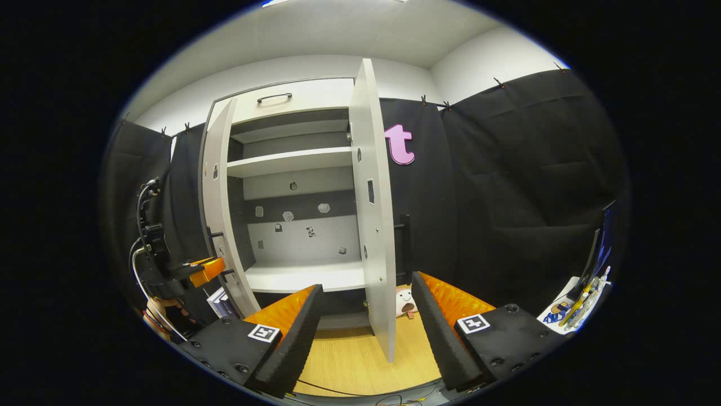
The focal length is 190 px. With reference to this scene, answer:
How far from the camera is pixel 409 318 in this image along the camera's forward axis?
309mm

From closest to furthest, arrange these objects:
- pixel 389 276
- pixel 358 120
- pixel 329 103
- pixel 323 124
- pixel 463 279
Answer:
pixel 389 276
pixel 358 120
pixel 329 103
pixel 323 124
pixel 463 279

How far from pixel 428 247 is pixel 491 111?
515mm

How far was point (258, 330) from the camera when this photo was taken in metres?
0.056

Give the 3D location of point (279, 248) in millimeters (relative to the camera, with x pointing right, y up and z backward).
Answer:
(-174, -99, -344)

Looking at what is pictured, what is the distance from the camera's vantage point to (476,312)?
0.214 feet

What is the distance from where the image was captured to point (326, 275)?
27.8cm

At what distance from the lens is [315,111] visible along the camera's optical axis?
0.214 meters

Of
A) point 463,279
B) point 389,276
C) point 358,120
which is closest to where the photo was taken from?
point 389,276

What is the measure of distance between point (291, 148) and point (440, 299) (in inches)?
14.72

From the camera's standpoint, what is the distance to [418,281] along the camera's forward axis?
0.121 meters

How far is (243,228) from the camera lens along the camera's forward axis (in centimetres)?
30.6

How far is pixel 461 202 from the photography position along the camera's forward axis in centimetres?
51.7

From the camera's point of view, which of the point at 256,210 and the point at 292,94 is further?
the point at 256,210

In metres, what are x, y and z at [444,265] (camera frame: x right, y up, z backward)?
(0.271, -0.217, -0.520)

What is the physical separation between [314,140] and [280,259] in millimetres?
296

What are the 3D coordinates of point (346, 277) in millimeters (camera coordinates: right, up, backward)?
(-24, -127, -269)

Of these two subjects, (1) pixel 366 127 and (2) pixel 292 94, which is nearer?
(1) pixel 366 127

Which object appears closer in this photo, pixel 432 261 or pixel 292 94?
pixel 292 94

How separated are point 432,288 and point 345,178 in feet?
0.966

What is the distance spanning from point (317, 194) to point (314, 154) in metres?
0.142

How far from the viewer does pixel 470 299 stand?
80 mm

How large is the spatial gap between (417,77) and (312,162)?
0.903 meters
